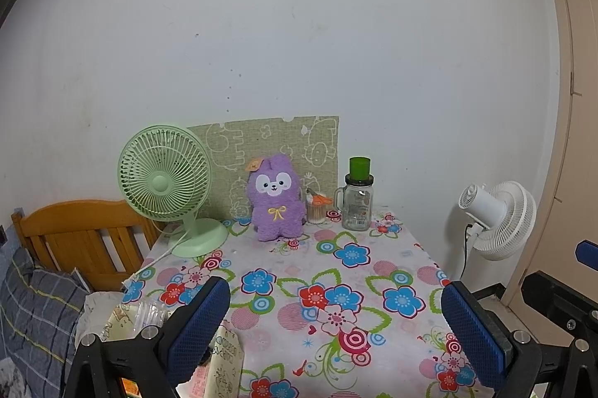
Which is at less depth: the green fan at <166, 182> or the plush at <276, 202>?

Going with the green fan.

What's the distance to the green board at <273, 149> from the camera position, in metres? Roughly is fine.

Looks like 0.68 m.

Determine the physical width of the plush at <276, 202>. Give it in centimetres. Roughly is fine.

About 13 cm.

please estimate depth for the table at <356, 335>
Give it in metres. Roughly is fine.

About 0.38 m from the camera.

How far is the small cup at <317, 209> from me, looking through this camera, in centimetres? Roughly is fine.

It's 69 cm away.

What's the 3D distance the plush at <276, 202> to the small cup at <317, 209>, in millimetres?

Roughly 121 mm.

